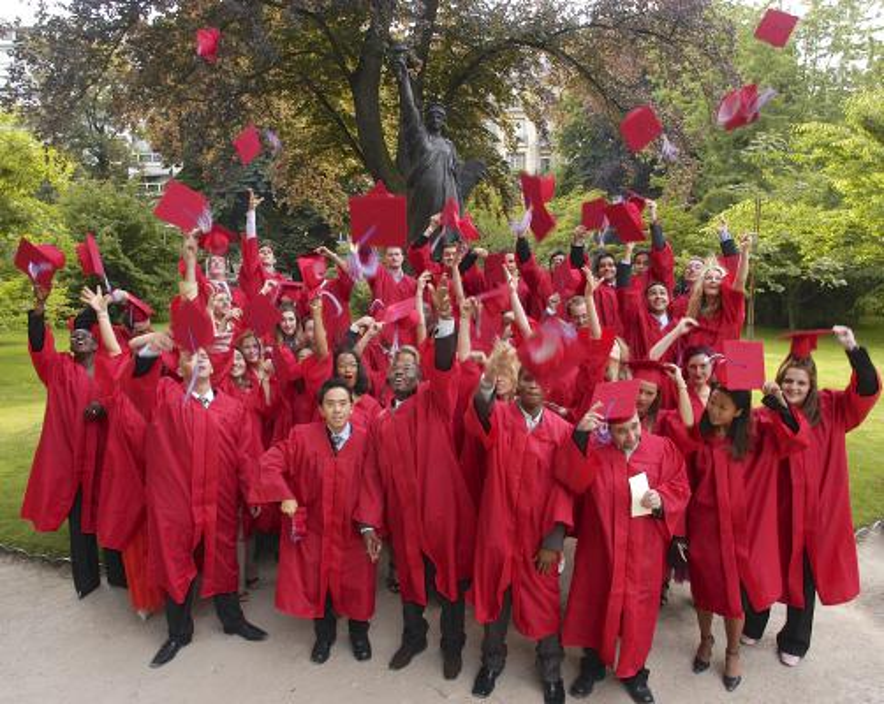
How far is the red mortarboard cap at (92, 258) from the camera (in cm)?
555.5
